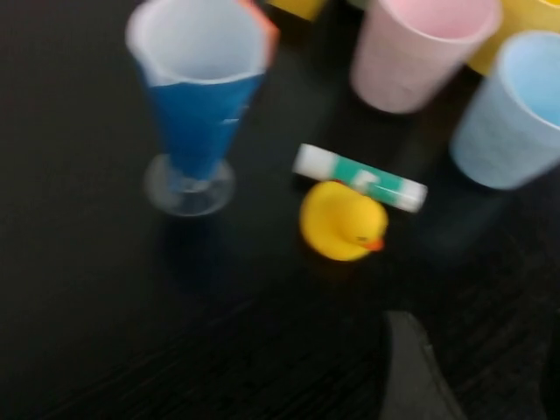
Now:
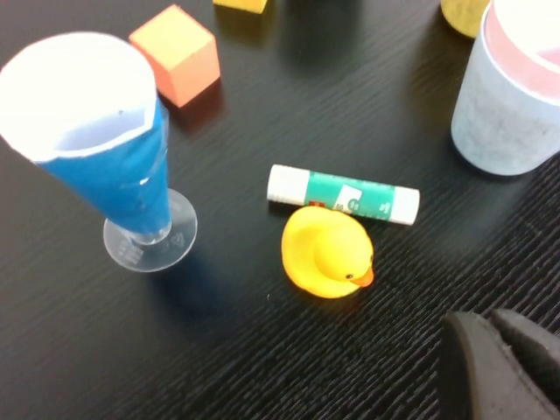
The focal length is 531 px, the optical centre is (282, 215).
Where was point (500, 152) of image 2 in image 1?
[493, 165]
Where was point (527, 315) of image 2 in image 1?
[497, 302]
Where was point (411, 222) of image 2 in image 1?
[413, 210]
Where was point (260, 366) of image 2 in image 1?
[271, 307]
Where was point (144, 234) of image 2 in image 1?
[192, 180]
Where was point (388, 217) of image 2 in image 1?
[393, 202]
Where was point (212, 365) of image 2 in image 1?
[229, 300]
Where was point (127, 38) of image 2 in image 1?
hidden
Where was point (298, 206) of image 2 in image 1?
[317, 183]
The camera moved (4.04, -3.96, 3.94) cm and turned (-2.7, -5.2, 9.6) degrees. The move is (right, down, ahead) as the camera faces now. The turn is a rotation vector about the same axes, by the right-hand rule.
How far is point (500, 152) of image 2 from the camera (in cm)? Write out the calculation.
Same point in image 1: (493, 165)
Lens distortion: small
Corrected for the turn = (493, 165) rotated by (2.7, 5.2, -9.6) degrees = (538, 97)
Disparity in y = 97 - 152 = -55 px
Pixels from centre = 97 - 215 = -118 px
Depth = (focal length * move down - pixels from centre * move ahead) / disparity = (531 * (-3.96) - (-118) * 3.94) / (-55) = (-2102.76 - (-464.92)) / (-55) = -1637.84 / (-55) = 29.8 cm
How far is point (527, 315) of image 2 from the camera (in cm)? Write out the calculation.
Same point in image 1: (497, 302)
Lens distortion: small
Corrected for the turn = (497, 302) rotated by (2.7, 5.2, -9.6) degrees = (564, 237)
Disparity in y = 237 - 315 = -78 px
Pixels from centre = 237 - 215 = 22 px
Depth = (focal length * move down - pixels from centre * move ahead) / disparity = (531 * (-3.96) - 22 * 3.94) / (-78) = (-2102.76 - 86.68) / (-78) = -2189.44 / (-78) = 28.1 cm
